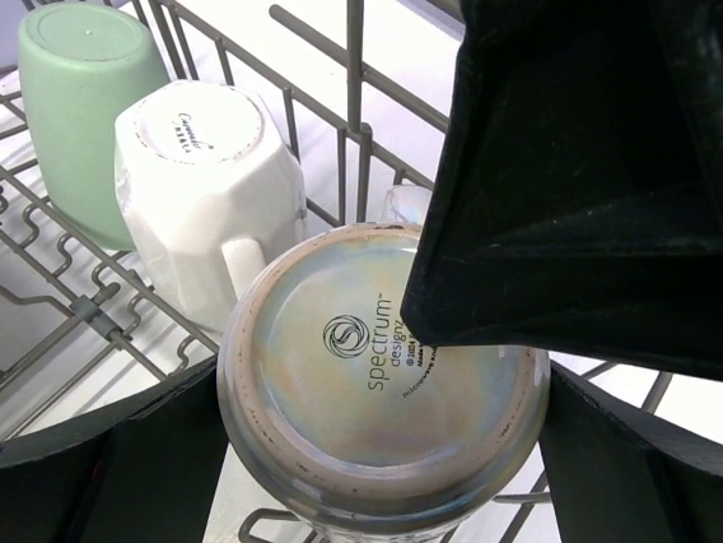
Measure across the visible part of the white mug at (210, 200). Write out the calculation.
Real span ≈ 7.5 cm
Endpoints: (133, 236), (297, 161)
Apparent span = √((297 - 133)² + (236 - 161)²) = 180 px
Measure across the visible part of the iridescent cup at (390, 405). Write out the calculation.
Real span ≈ 8.0 cm
Endpoints: (260, 275), (486, 502)
Apparent span = √((486 - 260)² + (502 - 275)²) = 320 px
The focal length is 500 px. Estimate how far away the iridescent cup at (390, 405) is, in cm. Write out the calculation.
Depth = focal length × real span / apparent span = 500 × 8.0 / 320 = 12.5 cm
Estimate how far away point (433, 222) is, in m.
0.10
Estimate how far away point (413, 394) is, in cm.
12.1
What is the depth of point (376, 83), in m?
0.15
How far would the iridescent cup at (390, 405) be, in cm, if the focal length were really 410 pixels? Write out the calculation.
Depth = focal length × real span / apparent span = 410 × 8.0 / 320 = 10.2 cm
